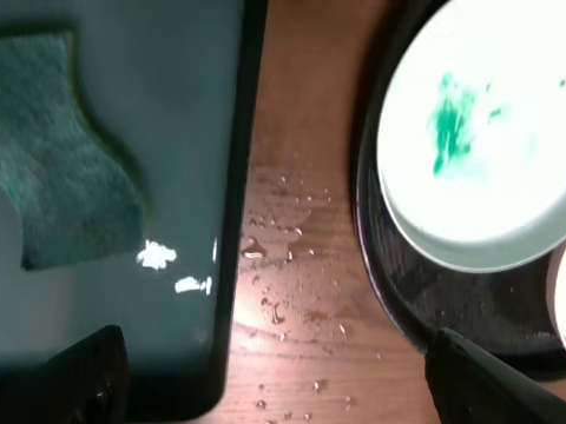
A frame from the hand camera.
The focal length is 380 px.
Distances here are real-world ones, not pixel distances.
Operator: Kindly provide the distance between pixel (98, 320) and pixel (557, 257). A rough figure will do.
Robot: 0.33 metres or so.
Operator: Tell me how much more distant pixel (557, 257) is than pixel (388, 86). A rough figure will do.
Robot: About 0.06 metres further away.
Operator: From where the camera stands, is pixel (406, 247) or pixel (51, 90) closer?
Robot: Pixel (51, 90) is closer to the camera.
